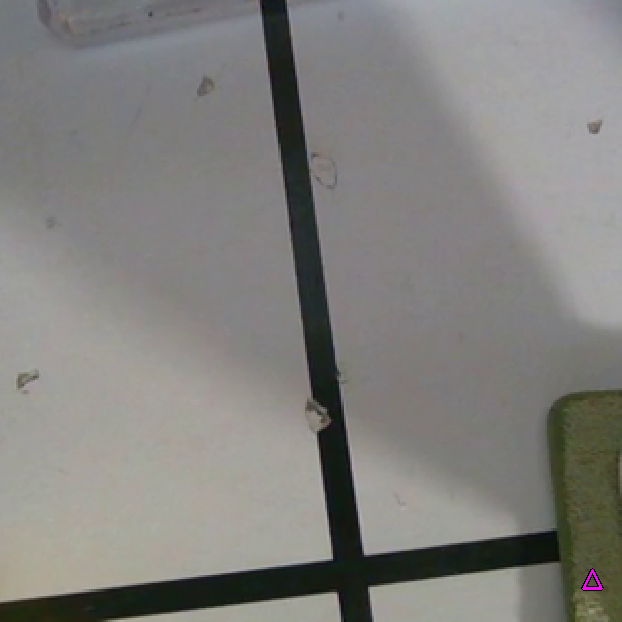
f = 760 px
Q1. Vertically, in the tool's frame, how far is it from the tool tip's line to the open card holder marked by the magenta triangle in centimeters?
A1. down: 0.2 cm

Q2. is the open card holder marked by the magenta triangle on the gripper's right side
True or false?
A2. true

